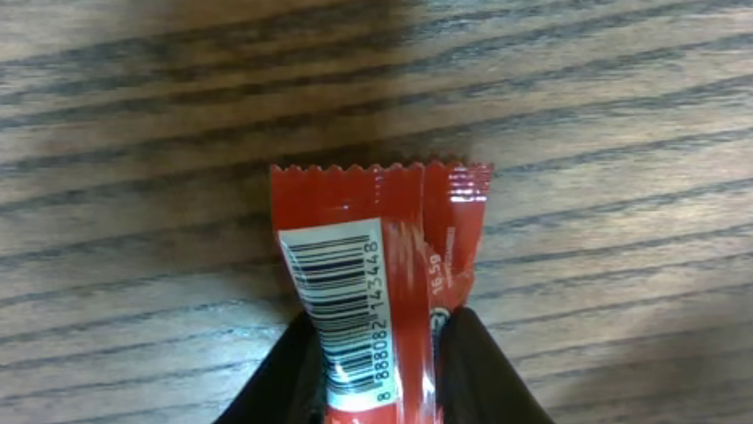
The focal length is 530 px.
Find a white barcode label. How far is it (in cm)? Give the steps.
Pixel: (332, 253)
Endpoints: (329, 226), (353, 410)
Size in the image = sqrt((353 - 329)^2 + (410 - 226)^2) = 186 px
True size: about 3.1 cm
Depth = focal length * true size / size in the image = 530 * 3.1 / 186 = 8.8 cm
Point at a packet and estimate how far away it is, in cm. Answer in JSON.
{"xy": [376, 224], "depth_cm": 8.2}
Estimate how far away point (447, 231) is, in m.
0.086
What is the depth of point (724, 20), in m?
0.084
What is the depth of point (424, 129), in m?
0.085
